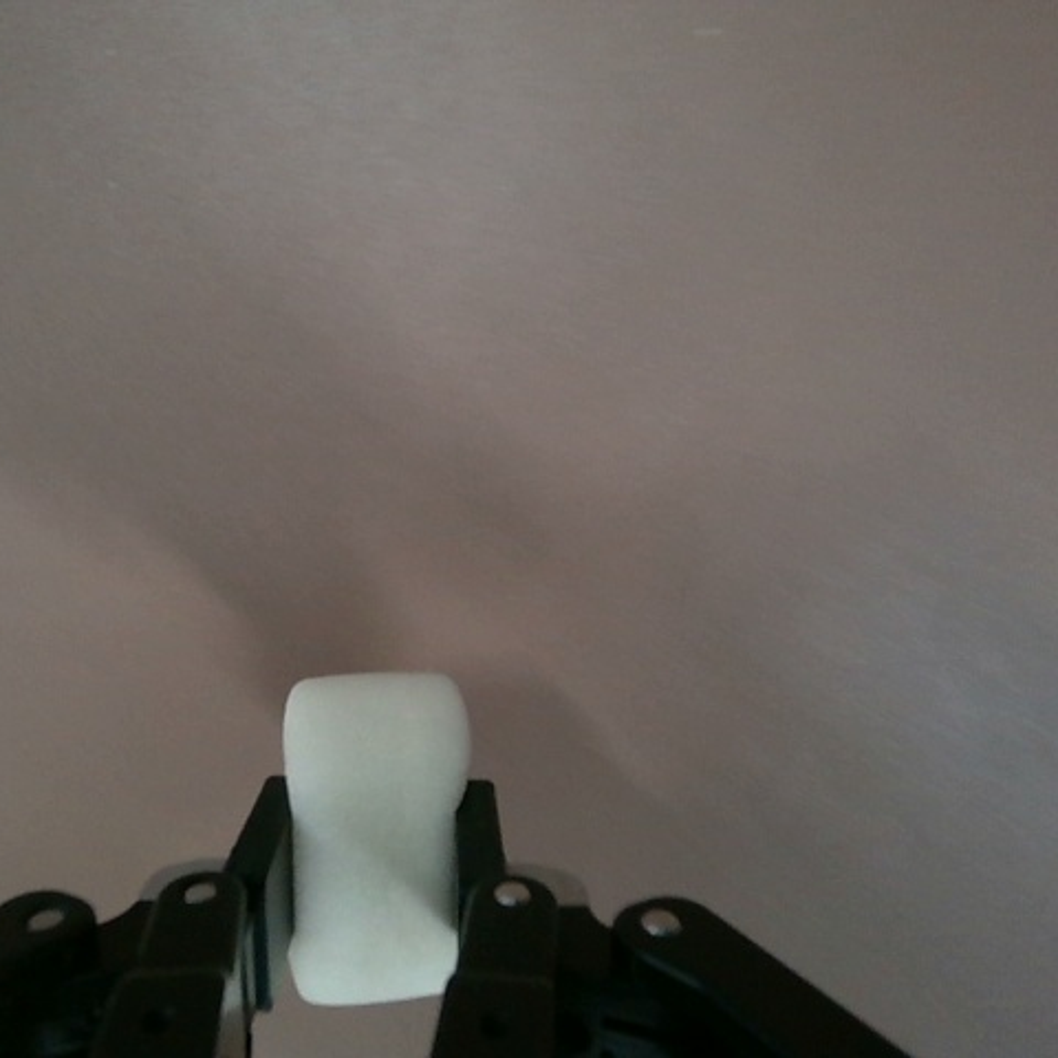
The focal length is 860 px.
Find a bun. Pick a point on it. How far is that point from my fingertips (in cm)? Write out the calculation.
Where the fingertips would meet: pixel (376, 861), depth: about 16.4 cm
Bun: pixel (373, 834), depth: about 14.3 cm
Forward = object depth - fingertip depth = 14.3 - 16.4 = -2.1 cm
Right of the fingertips: about 0.1 cm
Down from the fingertips: about -1.3 cm
Total distance = sqrt(forward^2 + right^2 + down^2) = sqrt((-2.1)^2 + 0.1^2 + (-1.3)^2) = 2.5 cm
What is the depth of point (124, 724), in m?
0.24
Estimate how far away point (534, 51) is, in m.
0.19
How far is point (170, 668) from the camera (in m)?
0.24
